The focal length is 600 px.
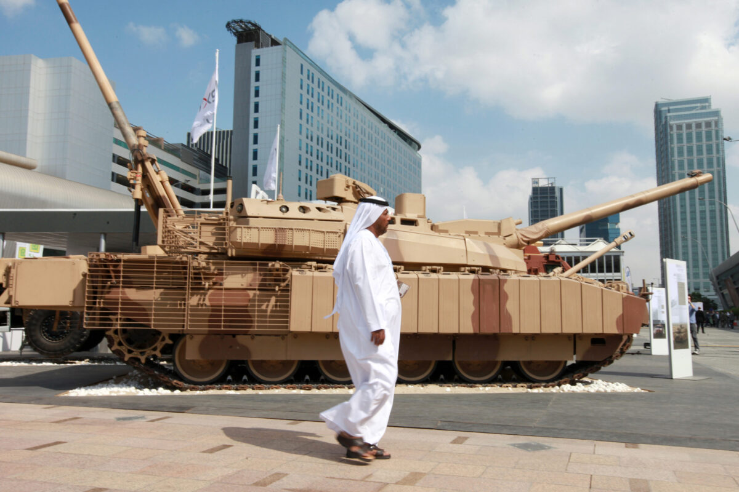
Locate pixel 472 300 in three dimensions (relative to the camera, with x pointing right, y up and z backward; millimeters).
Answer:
(2020, -1067, -11781)

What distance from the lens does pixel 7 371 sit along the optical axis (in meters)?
14.2

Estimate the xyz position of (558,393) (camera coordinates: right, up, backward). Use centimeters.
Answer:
(346, -269, -1098)

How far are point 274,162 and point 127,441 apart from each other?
79.0 ft

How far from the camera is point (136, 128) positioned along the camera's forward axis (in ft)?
51.0

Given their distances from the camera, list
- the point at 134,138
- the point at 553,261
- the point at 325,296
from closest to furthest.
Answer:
the point at 325,296
the point at 134,138
the point at 553,261

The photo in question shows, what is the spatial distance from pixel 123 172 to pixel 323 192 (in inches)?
2588

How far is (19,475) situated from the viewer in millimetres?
4578

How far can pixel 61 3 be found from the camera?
52.6ft

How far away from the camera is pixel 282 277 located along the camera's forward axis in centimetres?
1181

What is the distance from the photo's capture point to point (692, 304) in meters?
21.9

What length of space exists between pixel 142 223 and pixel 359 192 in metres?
16.0

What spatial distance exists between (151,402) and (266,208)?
15.1 ft

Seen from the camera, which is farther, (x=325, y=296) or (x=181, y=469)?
(x=325, y=296)

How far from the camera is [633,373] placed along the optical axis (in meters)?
14.8

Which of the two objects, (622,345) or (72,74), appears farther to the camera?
(72,74)

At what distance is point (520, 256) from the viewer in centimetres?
1399

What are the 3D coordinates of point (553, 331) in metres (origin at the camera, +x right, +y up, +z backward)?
(3.61, -1.68, -11.83)

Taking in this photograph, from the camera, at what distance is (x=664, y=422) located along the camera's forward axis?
7.89 meters

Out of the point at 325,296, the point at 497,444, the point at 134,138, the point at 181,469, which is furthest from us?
the point at 134,138

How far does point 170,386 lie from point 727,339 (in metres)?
31.1

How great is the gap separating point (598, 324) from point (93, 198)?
4664cm

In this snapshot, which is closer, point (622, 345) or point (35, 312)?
point (622, 345)
